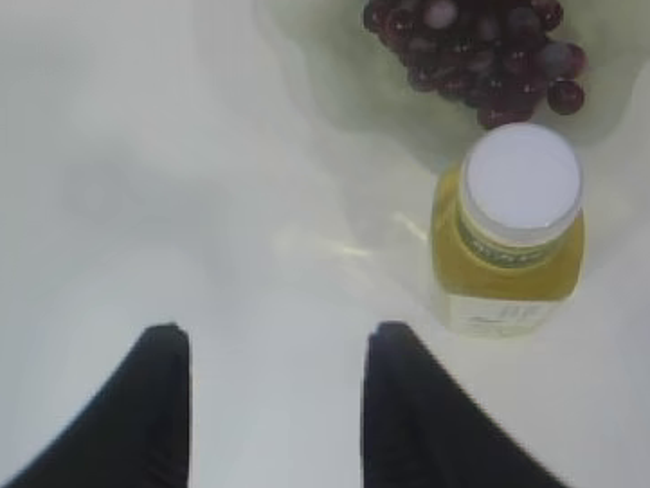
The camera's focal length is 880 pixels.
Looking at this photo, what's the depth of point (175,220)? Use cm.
The depth is 53 centimeters.

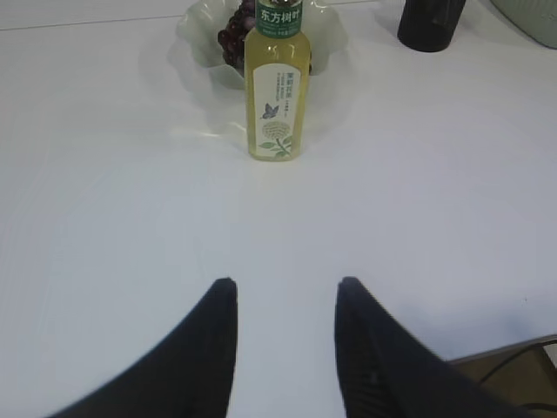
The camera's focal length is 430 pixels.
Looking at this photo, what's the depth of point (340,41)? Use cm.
The depth is 56 centimeters.

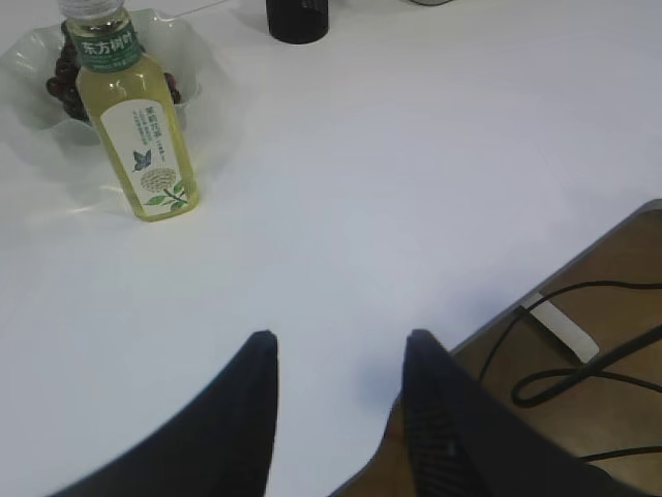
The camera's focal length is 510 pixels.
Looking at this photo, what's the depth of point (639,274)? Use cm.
The depth is 132 centimeters.

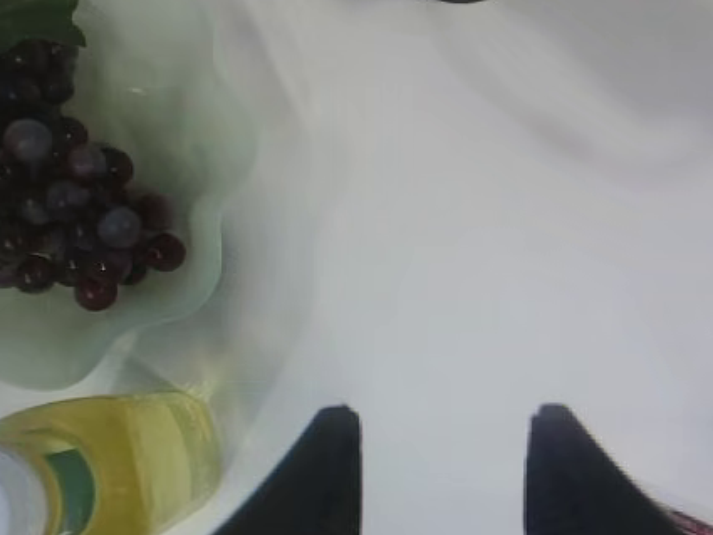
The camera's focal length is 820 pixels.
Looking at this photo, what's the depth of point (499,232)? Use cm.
The depth is 44 centimeters.

